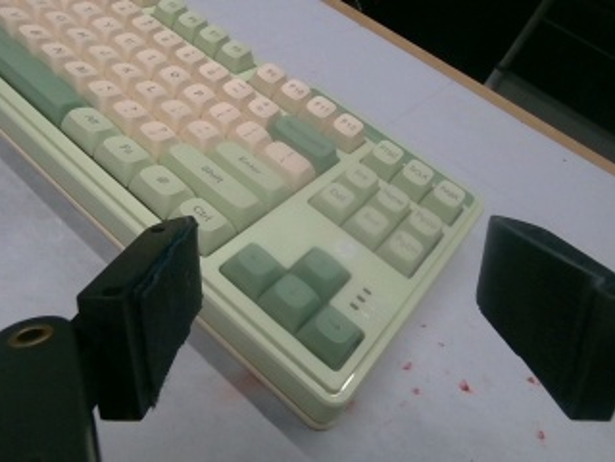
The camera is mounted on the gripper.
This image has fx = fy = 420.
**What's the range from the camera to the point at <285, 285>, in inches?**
6.1 inches

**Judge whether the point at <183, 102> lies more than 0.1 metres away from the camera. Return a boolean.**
true

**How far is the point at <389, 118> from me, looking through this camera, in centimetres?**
33.1 centimetres

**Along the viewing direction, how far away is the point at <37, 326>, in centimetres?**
6.7 centimetres

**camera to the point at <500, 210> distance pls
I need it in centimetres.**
29.0 centimetres

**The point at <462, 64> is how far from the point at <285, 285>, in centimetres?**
170.5 centimetres

